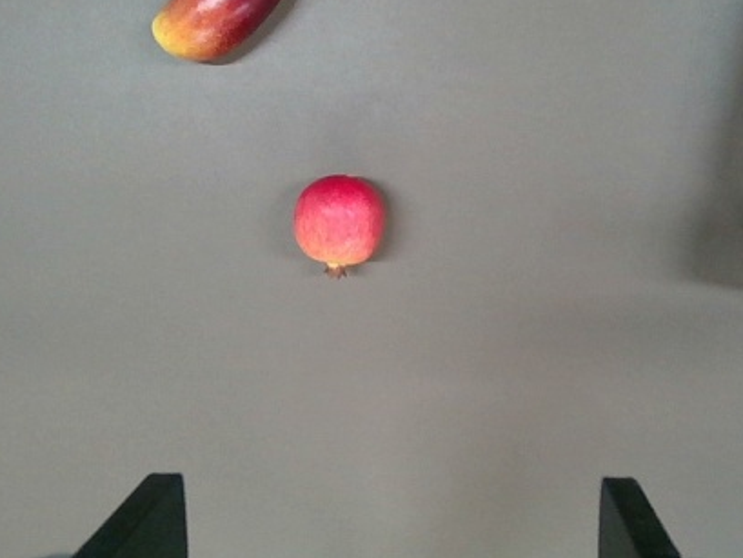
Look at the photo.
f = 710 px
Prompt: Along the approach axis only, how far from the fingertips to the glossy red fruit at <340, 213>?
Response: 41.9 cm from the fingertips.

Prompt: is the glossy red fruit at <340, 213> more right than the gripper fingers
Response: Nope

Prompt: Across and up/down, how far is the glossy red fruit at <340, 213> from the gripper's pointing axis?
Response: It's 6.9 cm to the left and 5.4 cm up.

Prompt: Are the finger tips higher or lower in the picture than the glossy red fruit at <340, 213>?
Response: In the picture, the finger tips appear lower than the glossy red fruit at <340, 213>.

